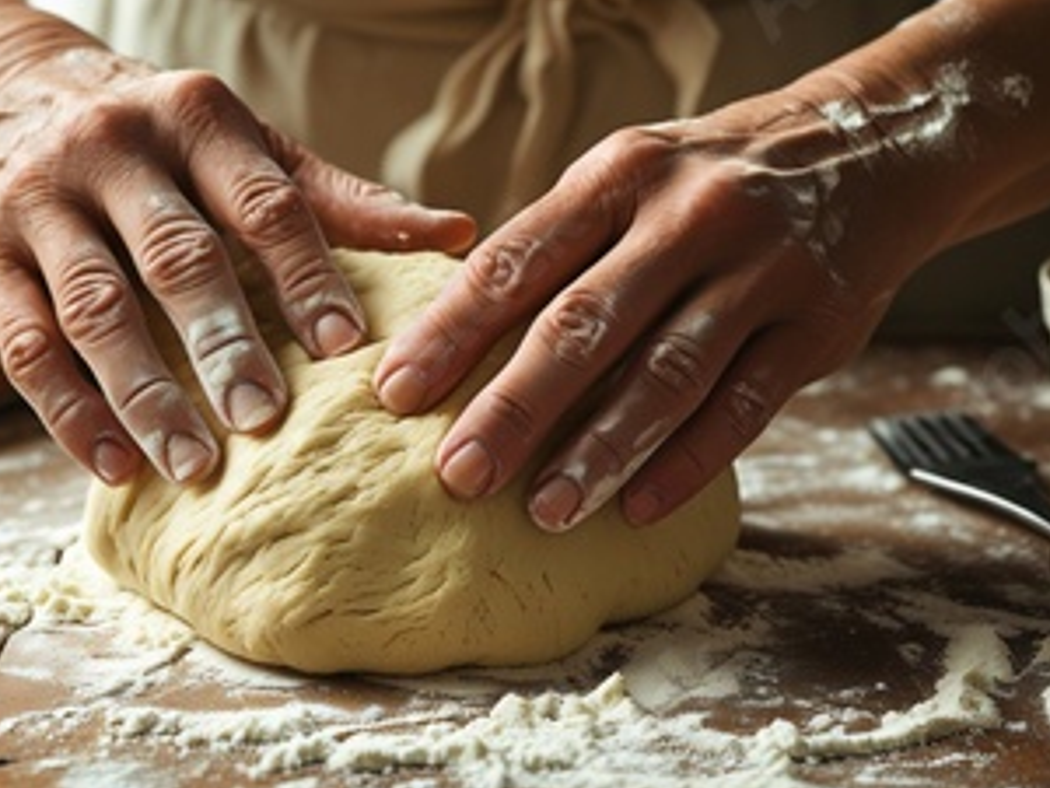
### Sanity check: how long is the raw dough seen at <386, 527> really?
21.3 cm

